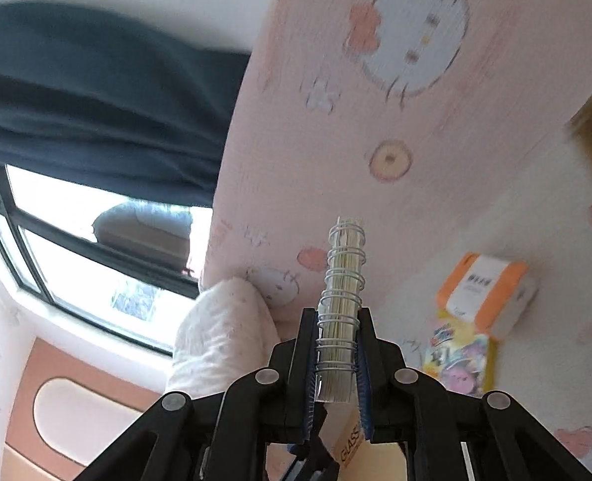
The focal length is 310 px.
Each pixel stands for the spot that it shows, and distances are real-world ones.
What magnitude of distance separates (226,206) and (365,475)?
590 mm

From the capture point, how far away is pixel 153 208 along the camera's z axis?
1105mm

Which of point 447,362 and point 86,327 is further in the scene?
point 86,327

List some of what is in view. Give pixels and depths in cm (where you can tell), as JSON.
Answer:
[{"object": "dark curtain", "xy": [82, 99]}, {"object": "spiral notebook", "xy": [342, 298], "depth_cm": 11.5}, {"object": "window", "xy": [57, 248]}]

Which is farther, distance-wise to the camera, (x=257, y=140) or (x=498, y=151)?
(x=257, y=140)

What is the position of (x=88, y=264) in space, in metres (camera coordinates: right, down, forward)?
(-1.105, 0.127, 1.358)

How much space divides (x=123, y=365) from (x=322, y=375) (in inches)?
83.79

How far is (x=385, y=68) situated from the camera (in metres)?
0.36

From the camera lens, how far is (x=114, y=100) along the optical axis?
0.49 meters

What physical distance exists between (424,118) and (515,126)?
134 millimetres

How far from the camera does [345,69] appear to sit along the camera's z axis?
0.38 m

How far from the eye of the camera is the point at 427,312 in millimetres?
477

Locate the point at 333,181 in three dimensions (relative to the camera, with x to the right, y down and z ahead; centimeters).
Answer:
(6.2, -9.8, 50.6)

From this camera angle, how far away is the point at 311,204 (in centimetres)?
55.2

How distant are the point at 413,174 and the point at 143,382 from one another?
7.029 ft

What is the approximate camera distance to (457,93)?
13.44 inches

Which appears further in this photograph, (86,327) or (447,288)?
(86,327)

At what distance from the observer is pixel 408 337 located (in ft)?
1.66
